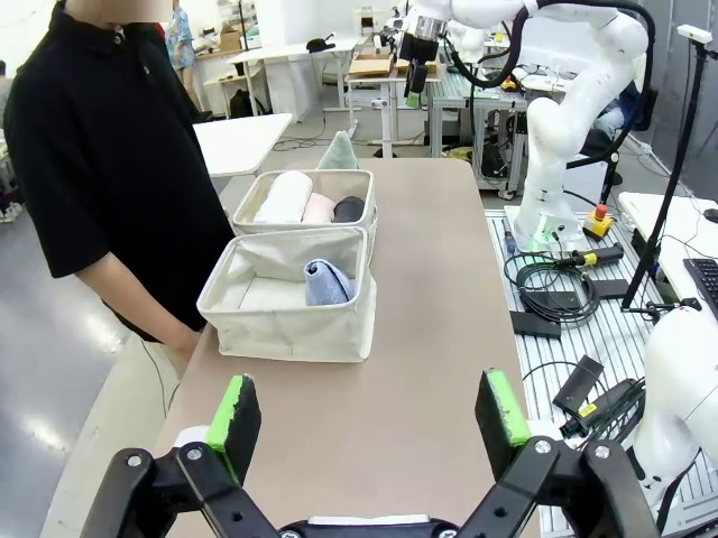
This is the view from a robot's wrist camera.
Q1. Camera-to-spot at pixel (420,311) range?
A1. 0.77 meters

Q2. Camera distance of the spot at pixel (278,57)?
A2. 3.50 meters

Q3. Is distance camera to the spot at pixel (203,127) smaller than 0.7 meters? Answer yes or no.
A3. no

